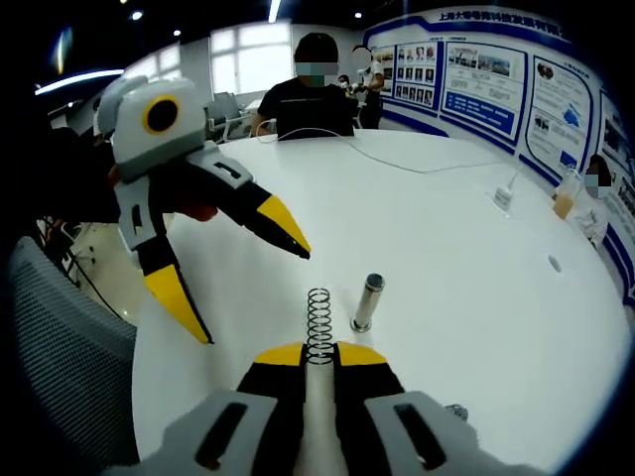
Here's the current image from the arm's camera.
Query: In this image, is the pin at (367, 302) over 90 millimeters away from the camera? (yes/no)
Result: yes
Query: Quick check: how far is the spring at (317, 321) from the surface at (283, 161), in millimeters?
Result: Approximately 352 millimeters.
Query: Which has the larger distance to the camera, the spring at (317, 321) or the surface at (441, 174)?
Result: Probably the surface at (441, 174).
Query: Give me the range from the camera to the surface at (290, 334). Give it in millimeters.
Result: Approximately 148 millimeters.
